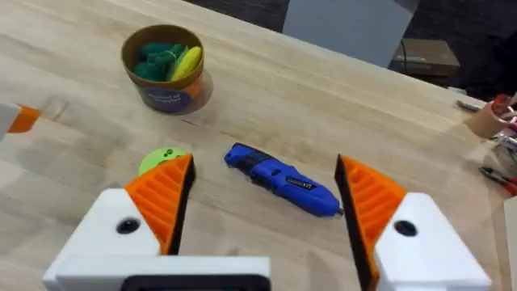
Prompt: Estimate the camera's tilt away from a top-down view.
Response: about 29°

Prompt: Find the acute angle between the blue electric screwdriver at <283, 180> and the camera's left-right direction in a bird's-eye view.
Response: about 32°

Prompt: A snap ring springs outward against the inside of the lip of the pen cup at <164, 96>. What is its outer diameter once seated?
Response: about 133 mm

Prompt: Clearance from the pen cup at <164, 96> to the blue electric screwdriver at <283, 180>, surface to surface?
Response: about 118 mm

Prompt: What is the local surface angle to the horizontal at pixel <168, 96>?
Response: about 86°

